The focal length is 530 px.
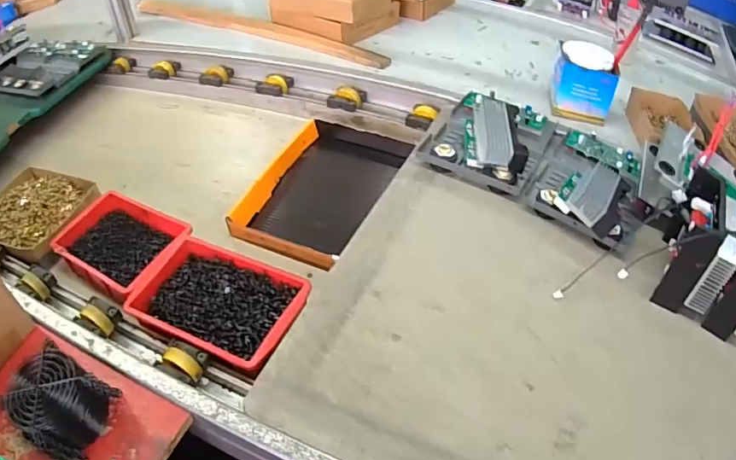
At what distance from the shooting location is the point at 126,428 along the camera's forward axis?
453mm

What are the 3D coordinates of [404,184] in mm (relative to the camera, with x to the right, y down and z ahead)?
(48, -61, 698)

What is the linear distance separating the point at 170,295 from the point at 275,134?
16.65 inches

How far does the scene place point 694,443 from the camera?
430 millimetres

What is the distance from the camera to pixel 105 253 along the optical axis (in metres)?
0.678

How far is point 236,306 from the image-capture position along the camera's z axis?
22.95 inches

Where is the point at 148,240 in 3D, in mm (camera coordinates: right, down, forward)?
(-305, 6, 692)

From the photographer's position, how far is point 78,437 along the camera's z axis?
43.4cm

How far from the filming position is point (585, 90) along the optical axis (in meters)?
0.772

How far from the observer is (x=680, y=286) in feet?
1.729

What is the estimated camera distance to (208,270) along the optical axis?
61.9 cm

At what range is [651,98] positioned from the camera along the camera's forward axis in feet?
2.730

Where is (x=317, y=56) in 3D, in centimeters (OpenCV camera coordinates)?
(-9.1, -33.0, 94.7)
